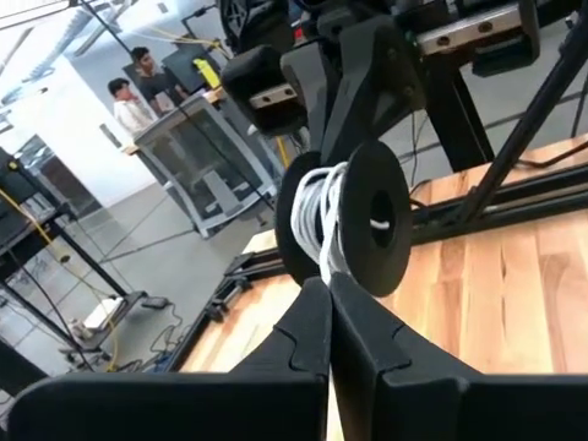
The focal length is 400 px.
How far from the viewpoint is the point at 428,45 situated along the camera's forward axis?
0.21 metres

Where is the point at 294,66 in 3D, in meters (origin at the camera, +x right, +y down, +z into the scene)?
(0.000, -0.087, 0.225)

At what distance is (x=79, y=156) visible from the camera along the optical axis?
5026 millimetres

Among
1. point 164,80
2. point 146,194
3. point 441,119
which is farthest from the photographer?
point 146,194

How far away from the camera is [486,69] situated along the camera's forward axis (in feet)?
0.70

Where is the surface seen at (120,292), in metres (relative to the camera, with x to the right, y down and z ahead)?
(-1.373, 0.569, 3.130)

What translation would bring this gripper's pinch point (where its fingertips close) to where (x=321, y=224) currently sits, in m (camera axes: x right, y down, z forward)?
(0.000, -0.018, 0.046)

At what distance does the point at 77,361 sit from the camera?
2.87 metres

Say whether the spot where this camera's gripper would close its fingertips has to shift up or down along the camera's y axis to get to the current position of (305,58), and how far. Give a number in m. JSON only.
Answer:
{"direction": "up", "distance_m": 0.110}

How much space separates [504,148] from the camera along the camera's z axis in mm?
496

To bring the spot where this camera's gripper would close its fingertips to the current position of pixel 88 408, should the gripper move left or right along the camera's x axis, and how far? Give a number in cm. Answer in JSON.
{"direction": "left", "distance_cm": 2.8}

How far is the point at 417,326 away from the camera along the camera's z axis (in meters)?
0.50

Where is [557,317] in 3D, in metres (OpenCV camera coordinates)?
(0.274, 0.101, 0.406)

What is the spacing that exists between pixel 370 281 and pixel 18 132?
5.71m

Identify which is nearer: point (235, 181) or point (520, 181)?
point (520, 181)

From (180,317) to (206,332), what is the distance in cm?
200.3

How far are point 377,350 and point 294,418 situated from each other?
0.03 metres

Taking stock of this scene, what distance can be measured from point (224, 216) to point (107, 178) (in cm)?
357.1

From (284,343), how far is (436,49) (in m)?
0.20

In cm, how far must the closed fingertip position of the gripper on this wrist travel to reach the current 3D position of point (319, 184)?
6.3

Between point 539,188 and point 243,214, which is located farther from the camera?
point 243,214

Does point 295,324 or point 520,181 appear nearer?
point 295,324

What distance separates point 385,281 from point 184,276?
3181 millimetres

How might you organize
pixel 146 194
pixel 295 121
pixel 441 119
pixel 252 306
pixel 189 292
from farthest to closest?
pixel 146 194 > pixel 189 292 > pixel 441 119 > pixel 252 306 > pixel 295 121

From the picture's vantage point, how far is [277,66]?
26.1 cm

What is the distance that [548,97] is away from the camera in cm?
43.8

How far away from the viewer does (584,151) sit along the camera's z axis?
0.58 m
